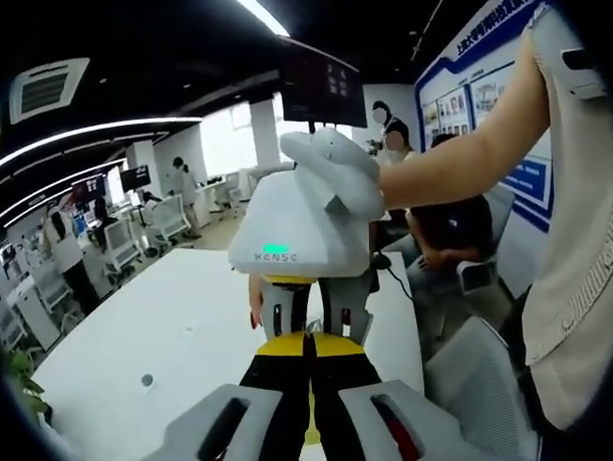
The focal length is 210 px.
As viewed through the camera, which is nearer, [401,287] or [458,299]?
[401,287]

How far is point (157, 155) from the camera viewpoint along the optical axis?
525.3cm

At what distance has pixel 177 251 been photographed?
1047 millimetres

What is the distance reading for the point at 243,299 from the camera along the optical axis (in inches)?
24.31

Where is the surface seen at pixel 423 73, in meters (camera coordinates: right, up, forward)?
(2.060, 2.778, 2.550)

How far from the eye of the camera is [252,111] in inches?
177.30

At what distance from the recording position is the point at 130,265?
2.074 m

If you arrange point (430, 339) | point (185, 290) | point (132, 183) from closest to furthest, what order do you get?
point (185, 290)
point (430, 339)
point (132, 183)

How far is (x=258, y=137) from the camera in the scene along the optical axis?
4.698 meters

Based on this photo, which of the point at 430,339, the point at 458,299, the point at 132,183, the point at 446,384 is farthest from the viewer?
the point at 132,183

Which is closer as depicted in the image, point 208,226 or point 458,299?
point 458,299

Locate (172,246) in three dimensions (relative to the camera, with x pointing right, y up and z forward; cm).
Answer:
(-217.0, -25.2, 292.9)

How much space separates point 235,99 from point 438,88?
437.8 cm

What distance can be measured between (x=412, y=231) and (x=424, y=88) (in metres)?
3.385

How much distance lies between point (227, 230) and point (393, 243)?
305.1 cm

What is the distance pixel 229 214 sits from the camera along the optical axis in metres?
4.547

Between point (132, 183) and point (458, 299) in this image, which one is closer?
point (458, 299)

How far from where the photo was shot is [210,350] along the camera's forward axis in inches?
16.92

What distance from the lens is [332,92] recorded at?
2.568 ft

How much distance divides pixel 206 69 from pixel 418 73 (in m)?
3.910

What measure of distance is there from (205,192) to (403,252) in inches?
168.34

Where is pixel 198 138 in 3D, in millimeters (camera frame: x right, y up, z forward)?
(-2992, 2549, 4917)

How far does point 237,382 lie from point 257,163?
5094 mm
